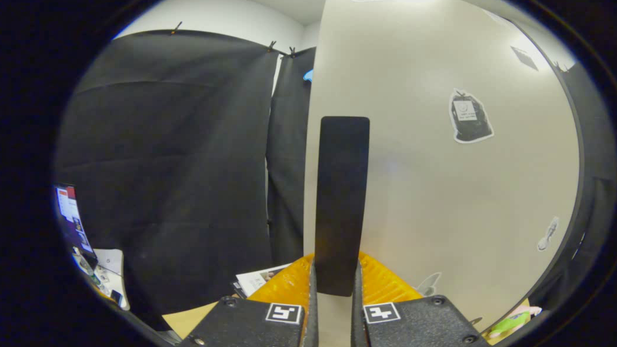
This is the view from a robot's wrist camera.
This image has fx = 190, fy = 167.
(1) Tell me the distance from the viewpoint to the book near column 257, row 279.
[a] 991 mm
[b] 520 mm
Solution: [b]
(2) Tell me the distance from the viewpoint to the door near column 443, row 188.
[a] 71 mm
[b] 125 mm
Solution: [b]
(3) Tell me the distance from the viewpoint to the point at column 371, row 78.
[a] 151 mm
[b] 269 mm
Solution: [a]
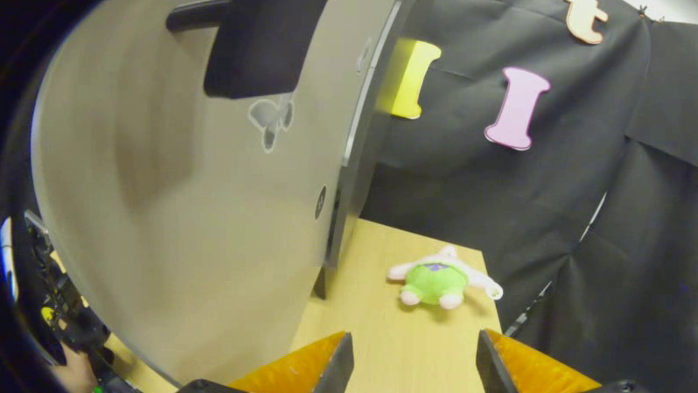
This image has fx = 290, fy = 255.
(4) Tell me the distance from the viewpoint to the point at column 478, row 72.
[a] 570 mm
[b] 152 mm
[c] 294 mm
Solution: [a]
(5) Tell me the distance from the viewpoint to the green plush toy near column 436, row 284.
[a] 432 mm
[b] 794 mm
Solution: [a]
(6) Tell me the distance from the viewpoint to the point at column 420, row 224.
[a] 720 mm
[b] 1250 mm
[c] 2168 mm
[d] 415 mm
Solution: [a]
